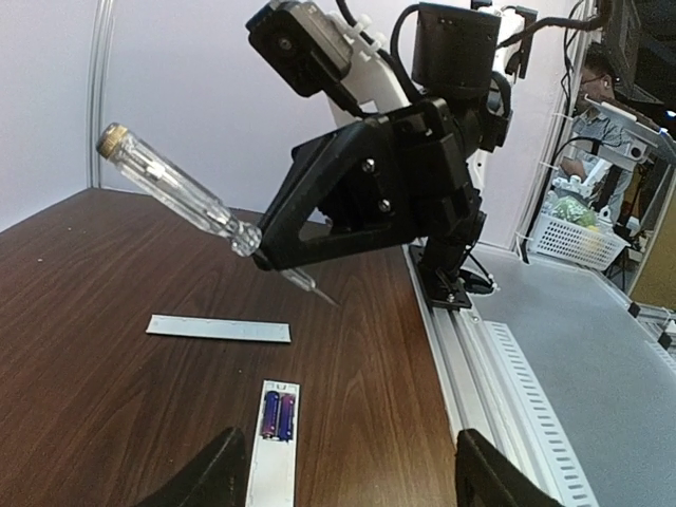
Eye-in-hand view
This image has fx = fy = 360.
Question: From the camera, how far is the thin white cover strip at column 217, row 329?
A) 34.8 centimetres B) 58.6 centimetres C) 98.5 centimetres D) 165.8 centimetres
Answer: A

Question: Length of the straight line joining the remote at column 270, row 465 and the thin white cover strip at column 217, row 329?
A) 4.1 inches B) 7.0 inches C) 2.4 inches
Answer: B

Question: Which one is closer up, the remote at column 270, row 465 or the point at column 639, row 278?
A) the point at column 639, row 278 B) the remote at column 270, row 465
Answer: B

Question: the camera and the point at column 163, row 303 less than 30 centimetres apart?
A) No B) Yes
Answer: A

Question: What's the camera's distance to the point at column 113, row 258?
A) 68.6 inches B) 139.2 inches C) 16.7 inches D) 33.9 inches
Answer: C

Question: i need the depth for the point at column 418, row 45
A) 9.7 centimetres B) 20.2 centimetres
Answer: B

